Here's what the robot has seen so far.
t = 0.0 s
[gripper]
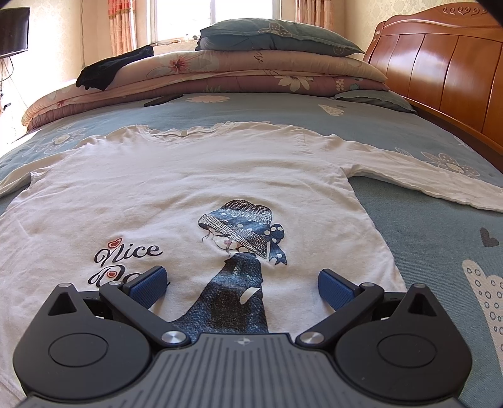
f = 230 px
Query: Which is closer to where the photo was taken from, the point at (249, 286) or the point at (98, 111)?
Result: the point at (249, 286)
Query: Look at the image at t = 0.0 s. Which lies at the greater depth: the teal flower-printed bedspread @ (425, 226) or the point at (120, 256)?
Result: the teal flower-printed bedspread @ (425, 226)
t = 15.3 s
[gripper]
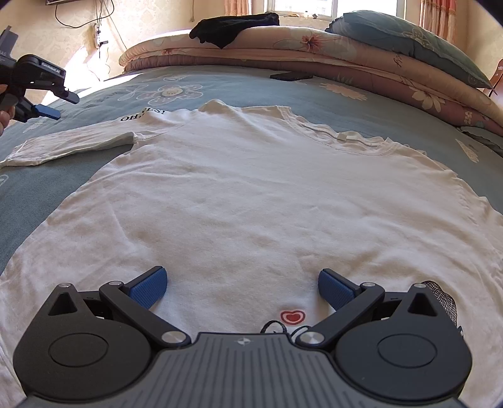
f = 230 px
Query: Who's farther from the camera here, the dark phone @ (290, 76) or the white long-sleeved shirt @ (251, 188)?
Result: the dark phone
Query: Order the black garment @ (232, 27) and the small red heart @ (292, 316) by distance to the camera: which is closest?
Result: the small red heart
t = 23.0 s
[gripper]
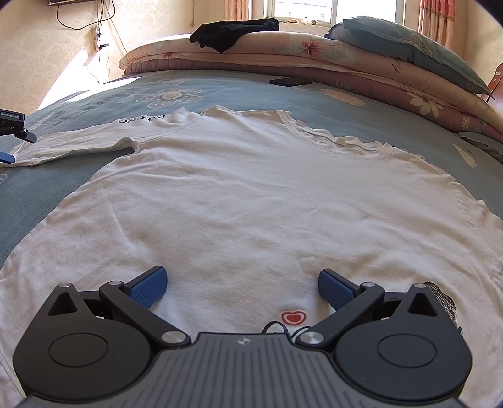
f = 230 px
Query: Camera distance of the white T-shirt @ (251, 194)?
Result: 21.4 cm
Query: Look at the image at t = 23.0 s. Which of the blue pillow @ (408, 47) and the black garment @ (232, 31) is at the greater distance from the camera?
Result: the black garment
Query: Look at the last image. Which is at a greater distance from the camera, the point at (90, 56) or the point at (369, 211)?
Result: the point at (90, 56)
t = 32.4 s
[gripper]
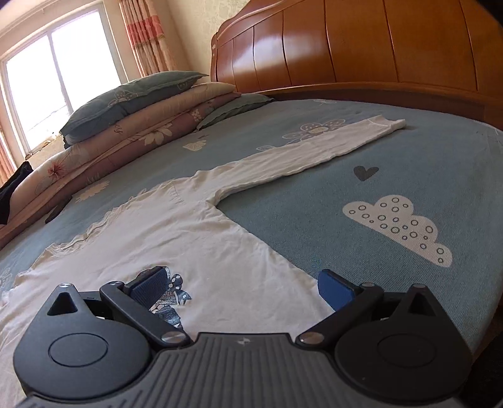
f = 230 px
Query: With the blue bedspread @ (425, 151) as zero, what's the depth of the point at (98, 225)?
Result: 12.9 cm
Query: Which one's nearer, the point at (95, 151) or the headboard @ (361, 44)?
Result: the headboard @ (361, 44)
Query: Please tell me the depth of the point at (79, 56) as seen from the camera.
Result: 162.0 cm
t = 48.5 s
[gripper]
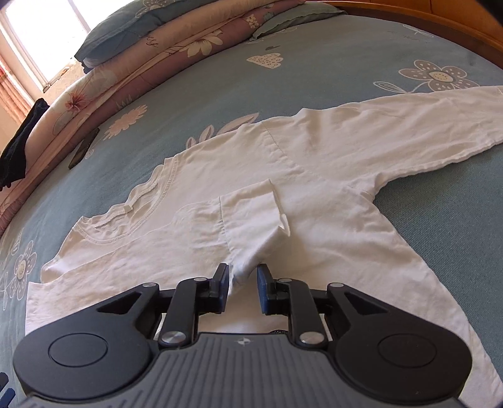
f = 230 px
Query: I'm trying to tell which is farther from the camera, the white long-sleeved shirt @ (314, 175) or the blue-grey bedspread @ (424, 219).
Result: the white long-sleeved shirt
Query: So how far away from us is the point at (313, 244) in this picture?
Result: 17.2 cm
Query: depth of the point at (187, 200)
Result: 25.8 cm
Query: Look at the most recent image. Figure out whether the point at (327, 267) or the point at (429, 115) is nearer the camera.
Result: the point at (327, 267)
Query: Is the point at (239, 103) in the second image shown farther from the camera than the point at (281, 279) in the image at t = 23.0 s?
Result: yes
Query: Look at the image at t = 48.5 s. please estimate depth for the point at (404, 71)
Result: 27.2 cm
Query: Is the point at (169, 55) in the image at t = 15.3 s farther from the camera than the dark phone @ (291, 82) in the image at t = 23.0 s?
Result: yes
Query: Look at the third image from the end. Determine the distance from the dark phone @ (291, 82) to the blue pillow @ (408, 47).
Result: 47.7 cm
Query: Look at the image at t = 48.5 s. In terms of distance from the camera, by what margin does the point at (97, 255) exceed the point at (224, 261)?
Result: 9.6 cm
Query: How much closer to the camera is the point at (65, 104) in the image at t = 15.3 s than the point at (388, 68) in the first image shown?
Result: 39.4 cm
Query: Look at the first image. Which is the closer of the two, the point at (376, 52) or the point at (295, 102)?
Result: the point at (295, 102)
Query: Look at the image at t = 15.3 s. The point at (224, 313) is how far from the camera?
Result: 13.1 cm
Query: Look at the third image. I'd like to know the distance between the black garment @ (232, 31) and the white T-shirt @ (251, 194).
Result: 85.6 cm
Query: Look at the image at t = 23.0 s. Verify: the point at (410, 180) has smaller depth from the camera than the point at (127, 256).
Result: no
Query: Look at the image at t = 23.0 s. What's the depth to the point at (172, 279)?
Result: 14.5 cm
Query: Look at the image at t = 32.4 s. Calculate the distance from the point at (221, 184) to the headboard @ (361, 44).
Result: 66.9 cm
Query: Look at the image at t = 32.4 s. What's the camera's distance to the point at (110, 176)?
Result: 78.5 cm
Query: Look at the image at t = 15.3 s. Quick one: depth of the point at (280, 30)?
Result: 67.9 cm
